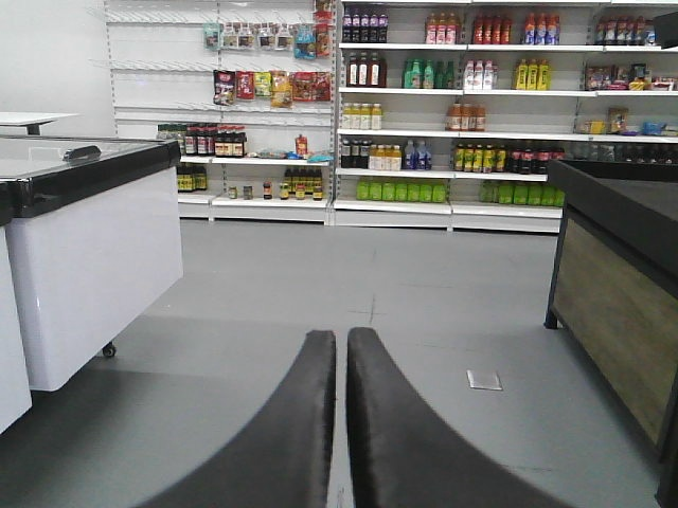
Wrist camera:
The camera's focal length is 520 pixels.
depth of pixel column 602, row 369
1.7 m, roughly.
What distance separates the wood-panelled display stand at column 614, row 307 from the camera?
Its depth is about 1.7 m.
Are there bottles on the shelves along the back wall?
Yes, there are many bottles on those shelves.
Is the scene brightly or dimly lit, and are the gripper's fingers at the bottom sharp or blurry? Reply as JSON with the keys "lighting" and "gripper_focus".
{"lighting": "bright", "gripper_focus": "blurry"}
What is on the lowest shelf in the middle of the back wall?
It holds a row of bright green containers.
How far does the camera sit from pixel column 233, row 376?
About 1.9 m.
